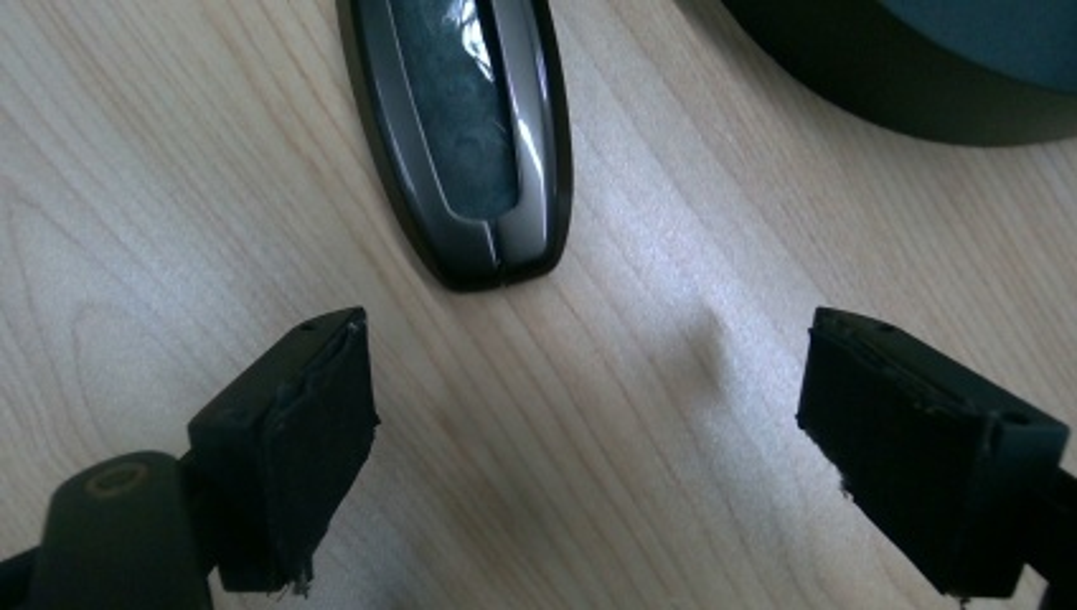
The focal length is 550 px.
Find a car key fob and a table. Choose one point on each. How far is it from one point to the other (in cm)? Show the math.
Car key fob: at (463, 125), depth ≈ 10.4 cm
Table: at (153, 191), depth ≈ 11.9 cm
Gap across the image ≈ 7.0 cm
Depth gap = 11.9 − 10.4 = 1.5 cm
Straight-line distance = √(gap across the image² + depth gap²) = √(7.0² + 1.5²) = 7.2 cm
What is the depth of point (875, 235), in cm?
12.4
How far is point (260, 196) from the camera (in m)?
0.12
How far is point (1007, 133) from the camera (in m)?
0.12
